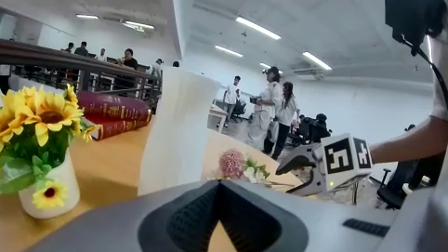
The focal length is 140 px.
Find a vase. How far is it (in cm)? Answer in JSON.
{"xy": [177, 137], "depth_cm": 15.7}
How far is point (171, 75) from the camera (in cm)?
14.4
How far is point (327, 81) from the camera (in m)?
4.480
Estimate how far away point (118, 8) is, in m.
3.799
